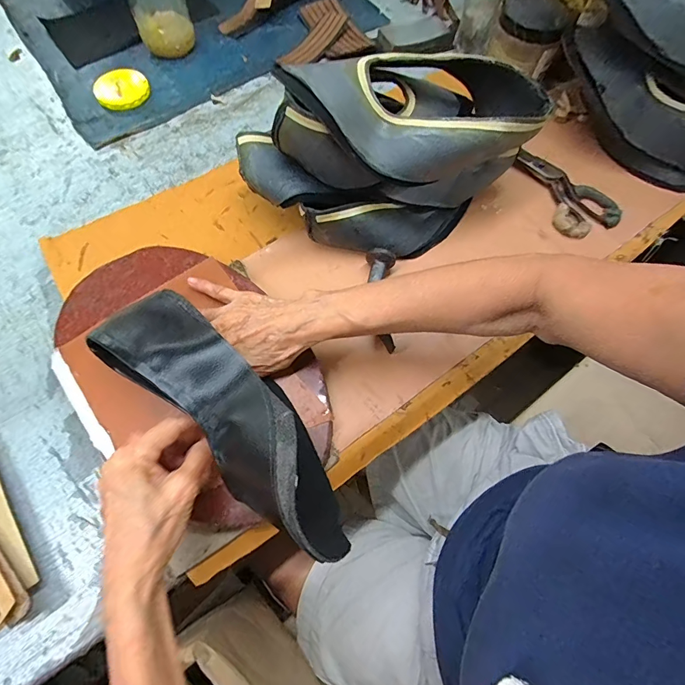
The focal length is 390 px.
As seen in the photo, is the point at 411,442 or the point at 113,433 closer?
the point at 113,433

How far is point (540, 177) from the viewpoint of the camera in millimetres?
504

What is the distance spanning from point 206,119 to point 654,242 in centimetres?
60.5

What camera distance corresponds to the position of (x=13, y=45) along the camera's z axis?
574 mm

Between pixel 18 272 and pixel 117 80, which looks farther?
pixel 117 80

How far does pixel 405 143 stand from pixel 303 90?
0.10m

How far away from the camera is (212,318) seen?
1.190ft

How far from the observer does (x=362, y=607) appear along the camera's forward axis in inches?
17.39

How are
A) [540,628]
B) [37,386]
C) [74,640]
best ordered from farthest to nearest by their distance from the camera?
[37,386]
[74,640]
[540,628]

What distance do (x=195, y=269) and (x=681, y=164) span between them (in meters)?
0.63

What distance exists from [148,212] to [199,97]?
21.0cm

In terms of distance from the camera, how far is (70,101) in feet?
1.75

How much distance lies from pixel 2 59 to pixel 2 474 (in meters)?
0.61

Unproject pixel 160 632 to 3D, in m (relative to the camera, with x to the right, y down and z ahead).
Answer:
(-0.110, 0.175, 0.235)

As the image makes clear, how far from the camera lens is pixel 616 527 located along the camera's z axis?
189 mm

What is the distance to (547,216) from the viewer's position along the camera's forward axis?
0.48m

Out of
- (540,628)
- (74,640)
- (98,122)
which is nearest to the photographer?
(540,628)

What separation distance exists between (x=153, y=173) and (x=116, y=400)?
0.31m

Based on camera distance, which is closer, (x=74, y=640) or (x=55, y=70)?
(x=74, y=640)

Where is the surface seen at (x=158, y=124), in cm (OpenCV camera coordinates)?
(-25.0, -29.7, 53.0)

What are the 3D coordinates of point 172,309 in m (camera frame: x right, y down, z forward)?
(-0.147, -0.028, 0.336)

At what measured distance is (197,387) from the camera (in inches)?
11.58

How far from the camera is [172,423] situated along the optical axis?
29.1 centimetres
